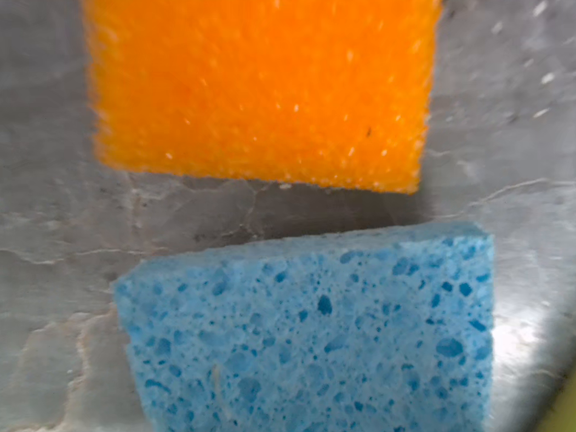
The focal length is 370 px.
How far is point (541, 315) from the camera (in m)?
0.102
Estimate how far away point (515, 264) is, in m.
0.099
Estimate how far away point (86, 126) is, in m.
0.096
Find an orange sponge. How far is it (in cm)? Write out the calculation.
Pixel: (263, 37)
Edge pixels: (91, 61), (432, 61)
Size in pixels = 432 - 91 = 341 px
Physical size ≈ 6.7 cm
Depth = focal length · physical size / size in pixels = 370 · 6.7 / 341 = 7.3 cm
